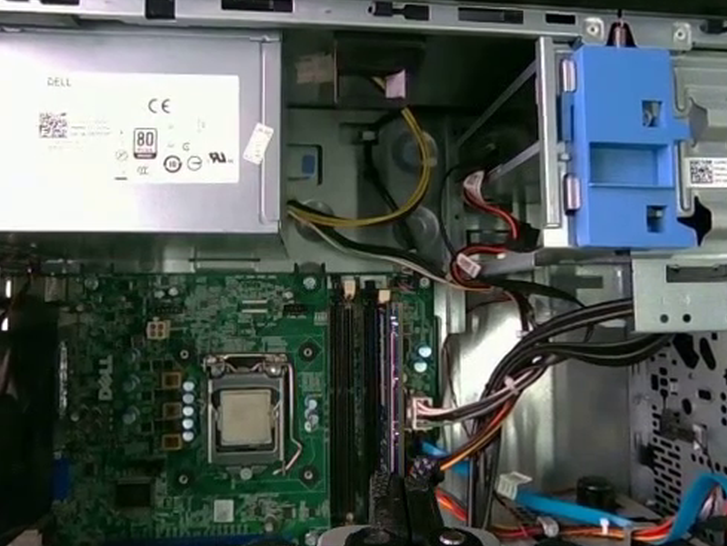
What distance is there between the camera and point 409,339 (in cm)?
37.1

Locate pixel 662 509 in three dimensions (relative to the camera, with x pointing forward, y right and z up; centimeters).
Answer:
(38.3, 19.6, -15.5)

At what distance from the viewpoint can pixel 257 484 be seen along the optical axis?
0.360 metres

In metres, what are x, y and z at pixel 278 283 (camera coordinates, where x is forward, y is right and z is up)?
(0.369, -0.053, -0.006)

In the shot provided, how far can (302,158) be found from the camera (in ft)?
1.260

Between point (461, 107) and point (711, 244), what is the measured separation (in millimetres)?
169

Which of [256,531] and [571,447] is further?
[571,447]

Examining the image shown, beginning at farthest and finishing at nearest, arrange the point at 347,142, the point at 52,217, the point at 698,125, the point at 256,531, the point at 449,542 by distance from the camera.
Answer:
the point at 347,142 > the point at 256,531 > the point at 698,125 > the point at 52,217 > the point at 449,542

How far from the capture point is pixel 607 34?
23.8 centimetres

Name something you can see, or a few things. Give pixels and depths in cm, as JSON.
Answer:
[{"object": "processor socket", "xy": [247, 415], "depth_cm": 35.6}]

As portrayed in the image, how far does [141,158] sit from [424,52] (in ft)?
0.396

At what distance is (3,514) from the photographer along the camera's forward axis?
0.252 metres

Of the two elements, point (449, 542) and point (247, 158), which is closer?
point (449, 542)

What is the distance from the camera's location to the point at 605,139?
231 millimetres

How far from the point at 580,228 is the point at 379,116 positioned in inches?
7.59

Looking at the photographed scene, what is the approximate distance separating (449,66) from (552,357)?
0.536 feet

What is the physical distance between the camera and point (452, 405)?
1.253 feet

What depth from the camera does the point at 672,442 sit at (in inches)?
14.57
